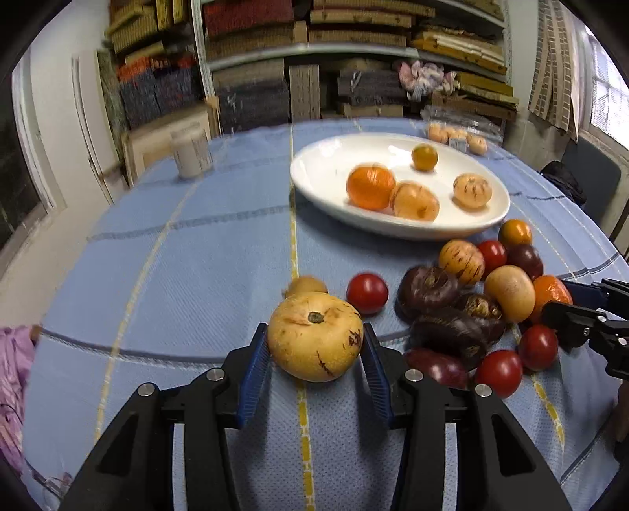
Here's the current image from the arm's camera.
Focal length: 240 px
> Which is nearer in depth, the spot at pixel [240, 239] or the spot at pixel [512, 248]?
The spot at pixel [512, 248].
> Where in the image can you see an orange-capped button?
No orange-capped button in view.
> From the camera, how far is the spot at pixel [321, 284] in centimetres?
Approx. 15.2 cm.
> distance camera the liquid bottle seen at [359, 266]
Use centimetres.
Liquid bottle not visible.
